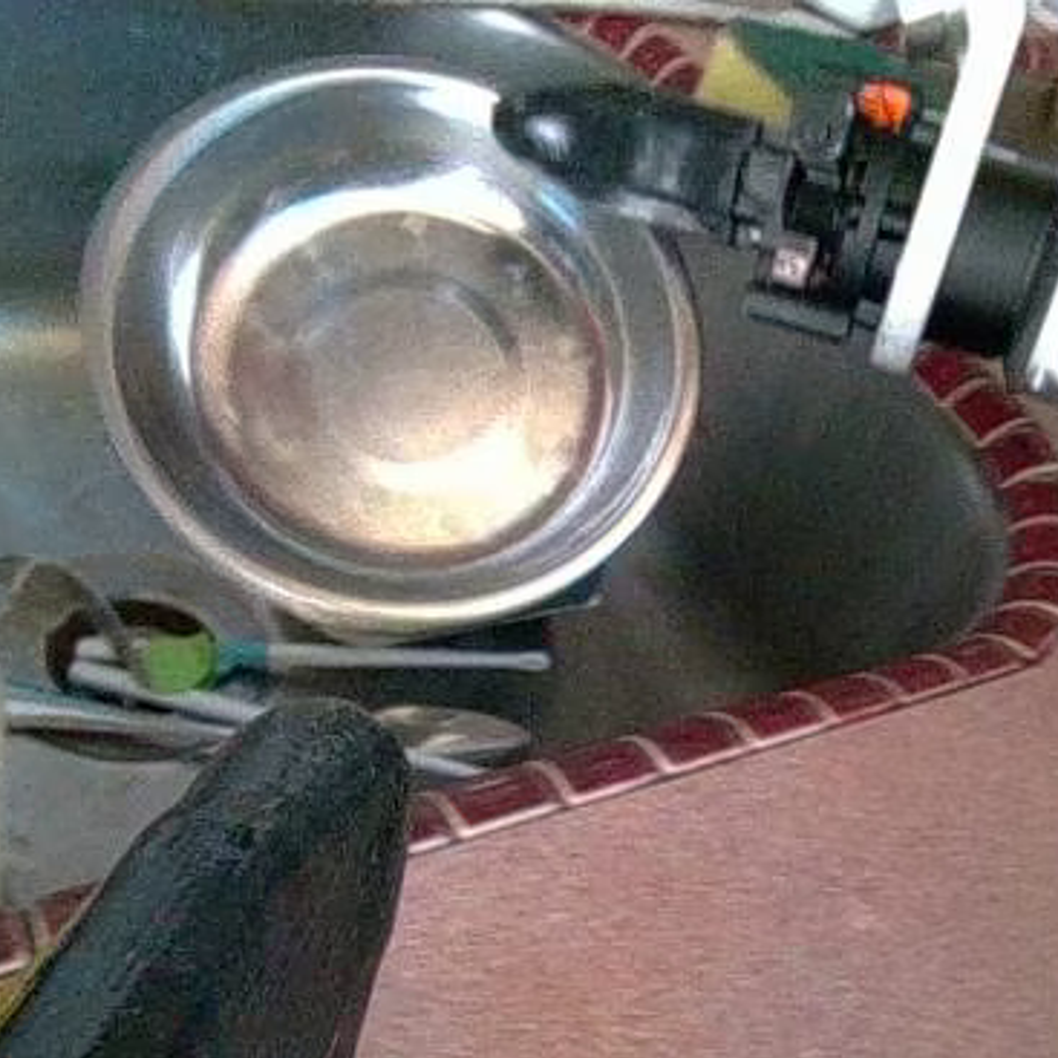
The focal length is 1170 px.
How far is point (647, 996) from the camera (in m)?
0.168
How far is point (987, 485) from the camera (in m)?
0.317
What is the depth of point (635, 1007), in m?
0.166
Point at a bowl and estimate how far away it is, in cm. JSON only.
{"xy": [396, 376], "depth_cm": 29.9}
